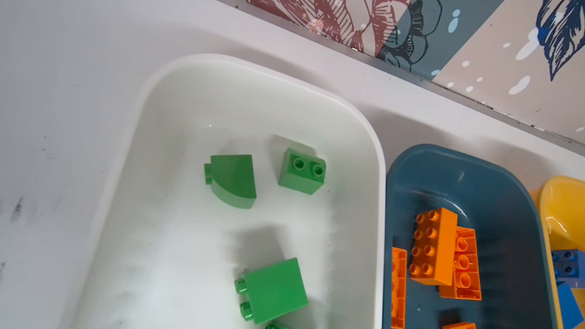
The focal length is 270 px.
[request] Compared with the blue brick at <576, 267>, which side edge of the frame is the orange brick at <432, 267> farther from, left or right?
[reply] right
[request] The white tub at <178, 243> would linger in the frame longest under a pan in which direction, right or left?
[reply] left
